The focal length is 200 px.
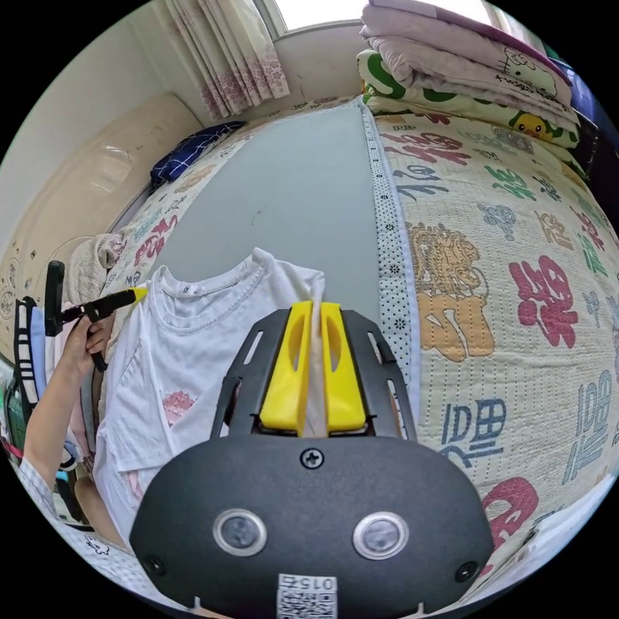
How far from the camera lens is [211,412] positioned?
0.749 feet

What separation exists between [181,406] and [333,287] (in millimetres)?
293

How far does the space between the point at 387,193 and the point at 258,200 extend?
28.3 cm

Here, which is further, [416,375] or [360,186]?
[360,186]

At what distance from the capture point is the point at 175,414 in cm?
24.0

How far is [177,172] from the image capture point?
922 mm

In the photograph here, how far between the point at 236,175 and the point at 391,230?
0.554m

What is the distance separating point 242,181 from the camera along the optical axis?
19.27 inches

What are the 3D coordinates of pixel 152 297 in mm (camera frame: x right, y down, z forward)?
(-374, -28, 377)

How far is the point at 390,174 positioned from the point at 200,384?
535 mm

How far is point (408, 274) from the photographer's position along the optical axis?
247 mm

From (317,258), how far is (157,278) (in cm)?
39.6

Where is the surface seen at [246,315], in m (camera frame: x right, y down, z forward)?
(-0.092, 0.008, 0.277)

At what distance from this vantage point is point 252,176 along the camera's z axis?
48.9cm

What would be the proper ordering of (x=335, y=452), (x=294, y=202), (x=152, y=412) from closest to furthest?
(x=335, y=452) < (x=152, y=412) < (x=294, y=202)

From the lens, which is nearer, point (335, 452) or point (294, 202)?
point (335, 452)

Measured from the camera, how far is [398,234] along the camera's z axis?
0.897 ft

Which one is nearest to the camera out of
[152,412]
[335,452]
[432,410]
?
[335,452]

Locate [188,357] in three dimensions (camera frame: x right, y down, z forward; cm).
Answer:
(-19.5, 7.7, 27.6)

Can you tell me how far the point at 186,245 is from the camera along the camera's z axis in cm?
42.1

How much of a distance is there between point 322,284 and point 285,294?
2.16 inches

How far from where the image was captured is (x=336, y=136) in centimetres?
50.0

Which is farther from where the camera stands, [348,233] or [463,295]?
[348,233]
